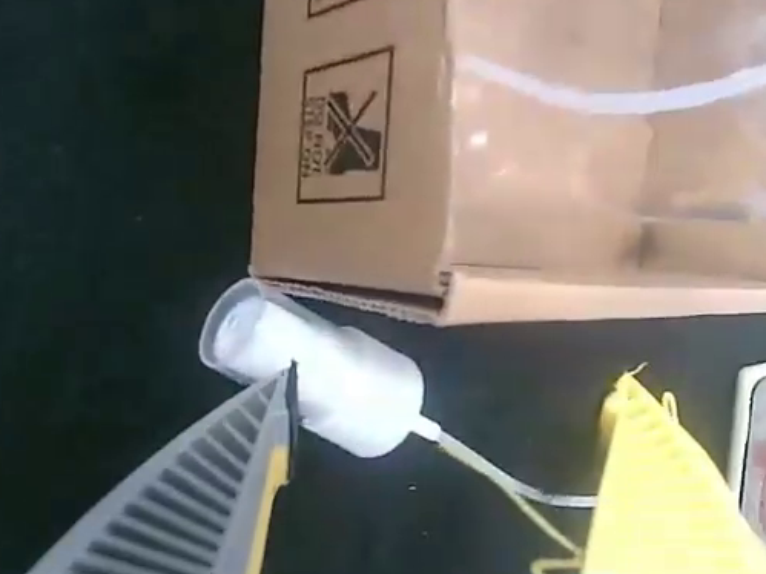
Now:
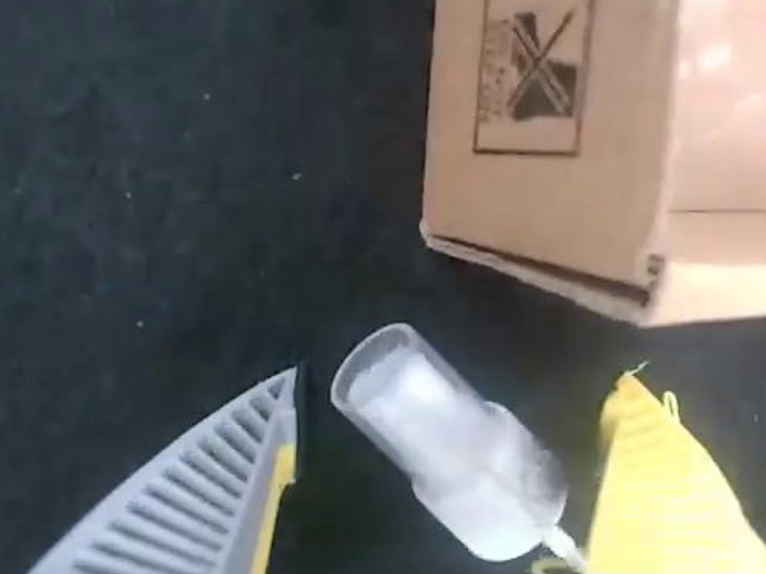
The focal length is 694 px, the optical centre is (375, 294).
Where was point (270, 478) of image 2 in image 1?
on the gripper
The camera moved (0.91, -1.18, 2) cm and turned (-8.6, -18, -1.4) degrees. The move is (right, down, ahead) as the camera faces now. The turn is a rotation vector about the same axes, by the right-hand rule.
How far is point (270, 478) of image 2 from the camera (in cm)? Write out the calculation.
Match in image 1: it moves with the camera, so can't triangulate
Depth ≈ 10.7 cm
